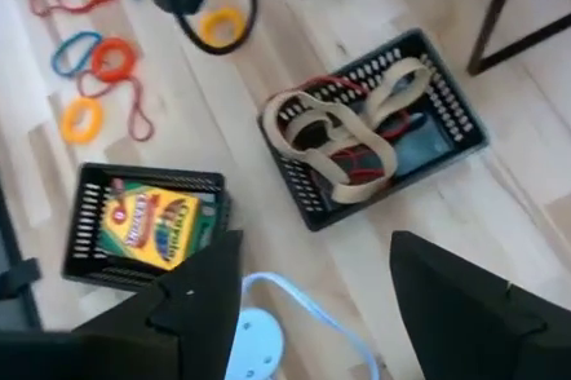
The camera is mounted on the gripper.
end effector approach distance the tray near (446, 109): 0.254 m.
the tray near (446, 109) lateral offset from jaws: 0.130 m to the right.
